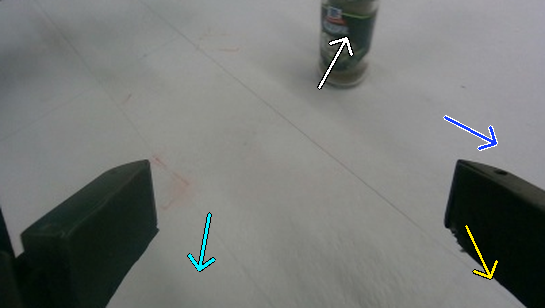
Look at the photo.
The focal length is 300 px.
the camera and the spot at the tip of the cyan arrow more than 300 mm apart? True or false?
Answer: False.
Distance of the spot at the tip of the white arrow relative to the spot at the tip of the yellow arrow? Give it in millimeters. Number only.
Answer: 161
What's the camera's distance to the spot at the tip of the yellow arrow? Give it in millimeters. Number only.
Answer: 156
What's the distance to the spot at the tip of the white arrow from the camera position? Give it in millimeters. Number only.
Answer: 192
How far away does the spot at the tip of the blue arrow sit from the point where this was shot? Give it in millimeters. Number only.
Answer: 195
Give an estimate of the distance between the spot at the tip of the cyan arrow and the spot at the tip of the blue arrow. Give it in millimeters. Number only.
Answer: 208
